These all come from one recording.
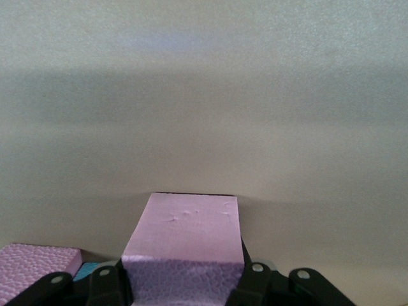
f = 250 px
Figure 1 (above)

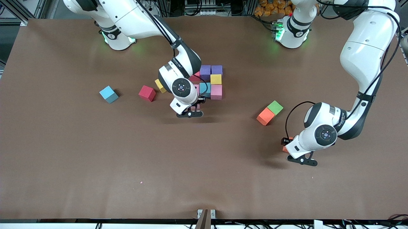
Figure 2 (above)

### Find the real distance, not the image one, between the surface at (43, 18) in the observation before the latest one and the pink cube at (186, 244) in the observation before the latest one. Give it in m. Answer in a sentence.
As the crow flies, the surface at (43, 18) in the observation before the latest one to the pink cube at (186, 244) in the observation before the latest one is 0.148 m.

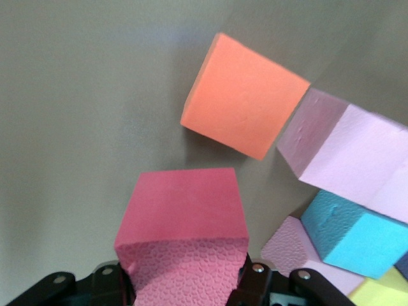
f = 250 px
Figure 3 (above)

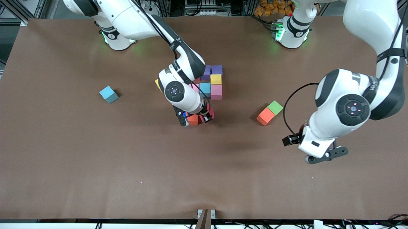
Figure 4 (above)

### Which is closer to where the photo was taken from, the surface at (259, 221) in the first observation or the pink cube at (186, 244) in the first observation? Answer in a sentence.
Weighing the surface at (259, 221) in the first observation against the pink cube at (186, 244) in the first observation for camera distance, the nearer is the pink cube at (186, 244) in the first observation.

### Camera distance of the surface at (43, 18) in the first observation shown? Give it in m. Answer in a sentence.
In camera coordinates, the surface at (43, 18) in the first observation shown has a depth of 0.139 m.

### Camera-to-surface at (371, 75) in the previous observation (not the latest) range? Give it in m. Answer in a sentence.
Relative to the camera, the surface at (371, 75) in the previous observation (not the latest) sits at a depth of 0.204 m.

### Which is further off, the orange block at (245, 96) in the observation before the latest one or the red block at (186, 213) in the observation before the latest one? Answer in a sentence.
Looking at the orange block at (245, 96) in the observation before the latest one and the red block at (186, 213) in the observation before the latest one, the one further back is the orange block.

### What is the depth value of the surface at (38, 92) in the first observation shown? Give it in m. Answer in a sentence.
Relative to the camera, the surface at (38, 92) in the first observation shown sits at a depth of 0.154 m.

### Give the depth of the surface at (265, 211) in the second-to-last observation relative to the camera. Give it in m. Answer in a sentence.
The estimated depth of the surface at (265, 211) in the second-to-last observation from the camera is 0.264 m.

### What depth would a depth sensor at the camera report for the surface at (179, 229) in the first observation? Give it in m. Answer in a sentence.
Along the camera's viewing axis, the surface at (179, 229) in the first observation is 0.134 m out.

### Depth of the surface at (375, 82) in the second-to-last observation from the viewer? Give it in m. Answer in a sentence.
The camera is separated from the surface at (375, 82) in the second-to-last observation by 0.207 m.

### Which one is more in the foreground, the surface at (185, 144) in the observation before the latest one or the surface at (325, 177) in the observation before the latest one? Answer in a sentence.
Between the surface at (185, 144) in the observation before the latest one and the surface at (325, 177) in the observation before the latest one, the one closer to the camera is the surface at (325, 177) in the observation before the latest one.

